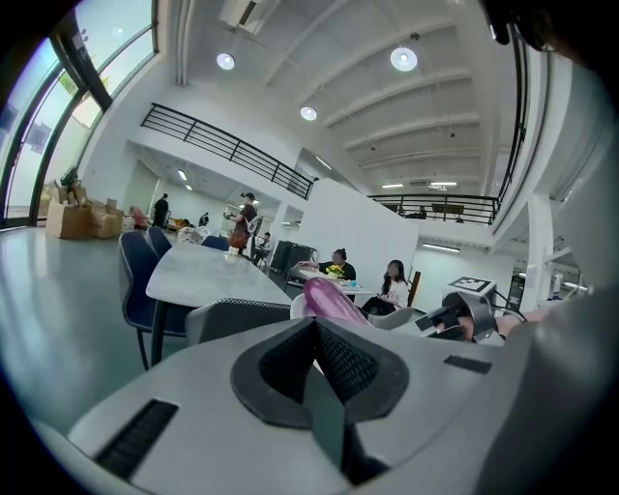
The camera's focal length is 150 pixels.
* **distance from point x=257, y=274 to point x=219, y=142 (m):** 4.79
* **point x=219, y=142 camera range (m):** 3.45
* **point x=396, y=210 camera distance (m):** 4.72
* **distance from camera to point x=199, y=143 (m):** 3.20
